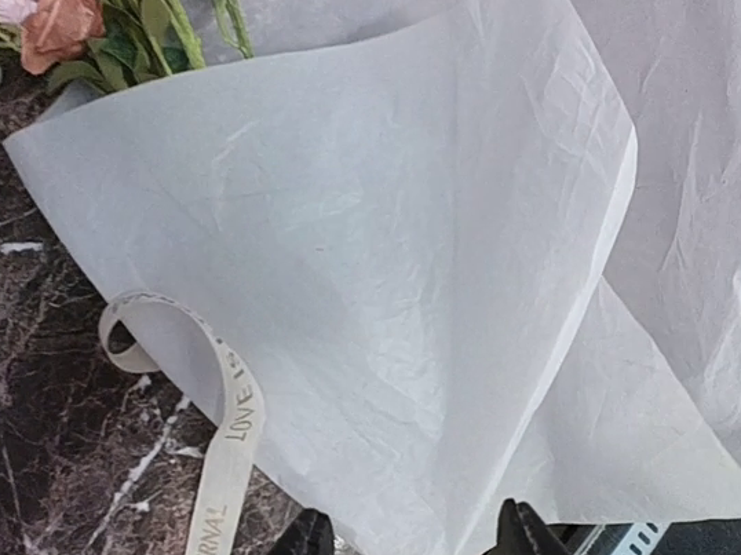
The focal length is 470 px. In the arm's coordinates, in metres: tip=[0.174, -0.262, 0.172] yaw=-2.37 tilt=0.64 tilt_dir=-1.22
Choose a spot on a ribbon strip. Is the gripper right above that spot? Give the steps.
Ribbon strip: pixel (229, 462)
Where the gripper would land: (332, 428)
Offset right in the image: about -0.053 m
Offset up in the image: about -0.019 m
Image right, in the arm's axes = (cos(yaw), sin(yaw)) = (cos(-2.37), sin(-2.37)) = (-0.717, -0.697)
Image up, in the arm's axes = (-sin(yaw), cos(yaw)) = (0.697, -0.717)
Move = offset right * image right + offset up * image up = -0.053 * (-0.717, -0.697) + (-0.019) * (0.697, -0.717) = (0.025, 0.051) m
Target = tip + move = (0.174, -0.262) + (0.025, 0.051) = (0.199, -0.211) m
Length of the move = sqrt(0.025^2 + 0.051^2) = 0.057 m
Lined up (within 0.02 m)? 0.057 >= 0.02, so no
